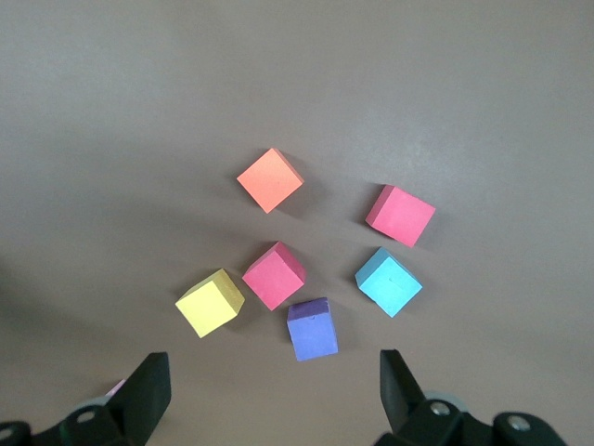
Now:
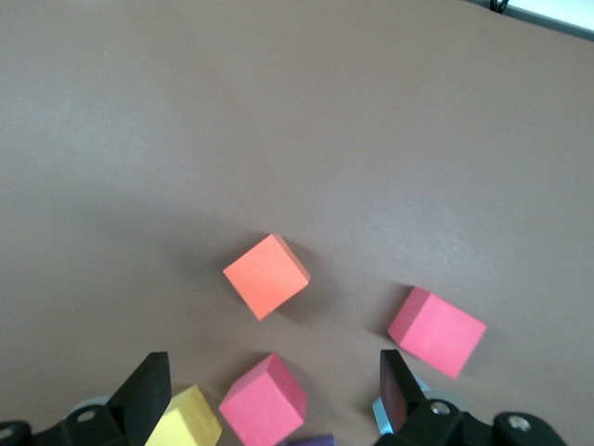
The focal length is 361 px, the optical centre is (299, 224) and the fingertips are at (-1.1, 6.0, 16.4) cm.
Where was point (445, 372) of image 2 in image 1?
[404, 243]
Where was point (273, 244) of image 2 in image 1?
[273, 157]
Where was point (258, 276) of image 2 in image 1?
[263, 182]
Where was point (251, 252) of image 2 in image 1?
[256, 163]
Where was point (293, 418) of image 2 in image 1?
[297, 281]
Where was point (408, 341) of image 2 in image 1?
[378, 222]
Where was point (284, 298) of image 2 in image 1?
[285, 197]
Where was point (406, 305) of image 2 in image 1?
[378, 199]
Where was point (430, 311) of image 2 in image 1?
[393, 200]
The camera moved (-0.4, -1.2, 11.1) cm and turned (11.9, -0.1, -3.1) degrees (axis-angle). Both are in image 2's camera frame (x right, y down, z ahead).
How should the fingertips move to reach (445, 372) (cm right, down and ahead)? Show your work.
Match in image 1: (404, 243)
Lens distortion: small
Without the rotation = (404, 243) rotated by (-11.9, 0.1, 3.1) degrees = (405, 326)
Parallax in y = 326 - 372 = -46 px
Pixels from centre = 326 - 224 = 102 px
Depth = (focal length · move down - pixels from centre · move ahead) / parallax = (361 · (-1.2) - 102 · 11.1) / (-46) = (-433.2 - 1132.2) / (-46) = -1565.4 / (-46) = 34.0 cm
Right of the camera ≈ 13.9 cm
Down from the camera ≈ 14.0 cm
Offset = (right, down, depth) - fingertips = (13.9, 14.0, 34.0) - (-1.1, 6.0, 16.4) = (15.0, 8.0, 17.6) cm
Between the fingers? no
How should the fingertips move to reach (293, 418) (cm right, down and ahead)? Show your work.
Match in image 1: (297, 281)
Lens distortion: small
Without the rotation = (297, 281) rotated by (-11.9, 0.1, 3.1) degrees = (292, 361)
Parallax in y = 361 - 418 = -57 px
Pixels from centre = 361 - 224 = 137 px
Depth = (focal length · move down - pixels from centre · move ahead) / parallax = (361 · (-1.2) - 137 · 11.1) / (-57) = (-433.2 - 1520.7) / (-57) = -1953.9 / (-57) = 34.3 cm
Right of the camera ≈ -0.5 cm
Down from the camera ≈ 18.7 cm
Offset = (right, down, depth) - fingertips = (-0.5, 18.7, 34.3) - (-1.1, 6.0, 16.4) = (0.6, 12.7, 17.9) cm
Between the fingers? no
